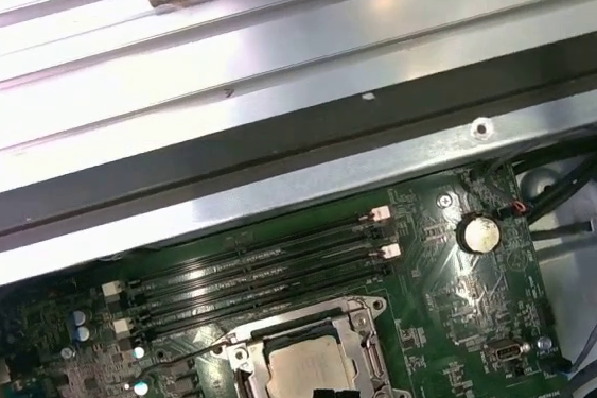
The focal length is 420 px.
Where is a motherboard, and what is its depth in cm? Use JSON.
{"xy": [399, 294], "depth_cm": 24.0}
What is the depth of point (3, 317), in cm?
23.2
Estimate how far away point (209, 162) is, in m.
0.087
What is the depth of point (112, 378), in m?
0.237
